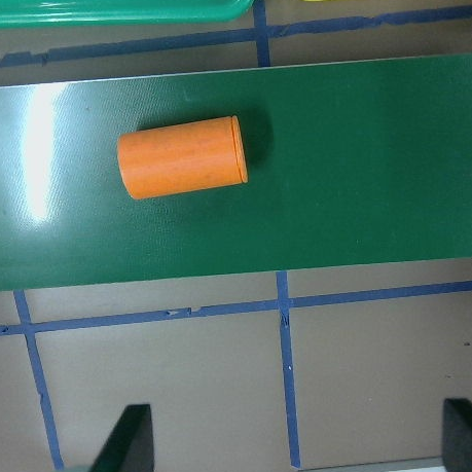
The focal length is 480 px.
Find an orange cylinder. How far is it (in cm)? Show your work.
Location: (189, 156)
Edge pixels: (119, 168), (242, 148)
Size in pixels = √((242 − 119)² + (168 − 148)²) = 125 px
Actual size ≈ 8.3 cm
Depth = focal length × actual size / size in pixels = 480 × 8.3 / 125 = 31.9 cm
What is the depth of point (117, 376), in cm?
47.1
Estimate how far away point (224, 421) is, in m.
0.486
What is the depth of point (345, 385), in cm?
47.8
